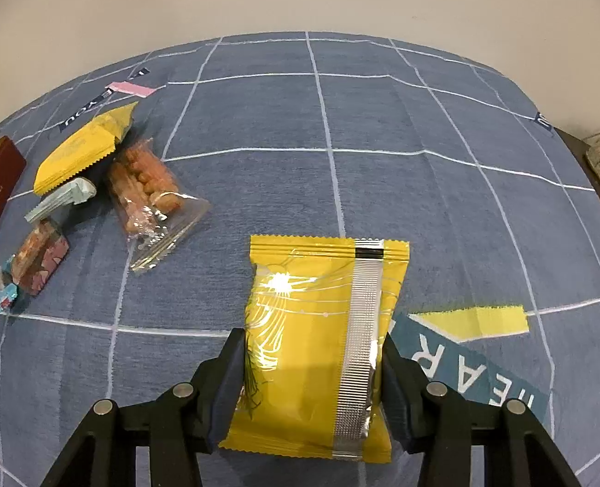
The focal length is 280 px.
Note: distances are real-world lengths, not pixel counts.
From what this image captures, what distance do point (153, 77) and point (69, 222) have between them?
8.65 inches

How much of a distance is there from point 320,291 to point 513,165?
0.733 ft

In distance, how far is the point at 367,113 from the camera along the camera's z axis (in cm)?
21.8

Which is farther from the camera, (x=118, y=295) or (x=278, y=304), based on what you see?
(x=118, y=295)

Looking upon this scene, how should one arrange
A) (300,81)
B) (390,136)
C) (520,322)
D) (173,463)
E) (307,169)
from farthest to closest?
(300,81), (390,136), (307,169), (520,322), (173,463)

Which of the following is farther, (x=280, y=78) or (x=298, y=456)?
(x=280, y=78)

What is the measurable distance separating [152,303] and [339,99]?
21.7 cm

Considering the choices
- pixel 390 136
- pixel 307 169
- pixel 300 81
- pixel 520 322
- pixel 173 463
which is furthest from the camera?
pixel 300 81

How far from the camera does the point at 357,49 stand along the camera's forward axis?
11.83 inches

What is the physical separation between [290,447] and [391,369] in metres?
0.05

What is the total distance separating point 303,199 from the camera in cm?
16.8

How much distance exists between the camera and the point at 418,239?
0.15 m

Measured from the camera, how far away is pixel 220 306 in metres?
0.13

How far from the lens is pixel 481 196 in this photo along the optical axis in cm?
17.4

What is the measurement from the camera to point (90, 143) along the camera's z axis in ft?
0.43

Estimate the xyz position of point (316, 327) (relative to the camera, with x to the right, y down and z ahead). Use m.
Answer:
(0.006, 0.032, 0.105)

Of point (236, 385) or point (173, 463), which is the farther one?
point (236, 385)

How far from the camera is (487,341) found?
12.1 centimetres

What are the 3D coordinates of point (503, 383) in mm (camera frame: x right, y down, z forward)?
(107, 72, 108)

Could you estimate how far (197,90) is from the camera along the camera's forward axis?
0.24 metres

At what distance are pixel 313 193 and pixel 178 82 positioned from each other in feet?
0.72

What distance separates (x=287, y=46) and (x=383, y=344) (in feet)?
1.17

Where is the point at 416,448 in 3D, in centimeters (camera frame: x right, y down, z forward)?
(3.2, 5.6, 5.8)
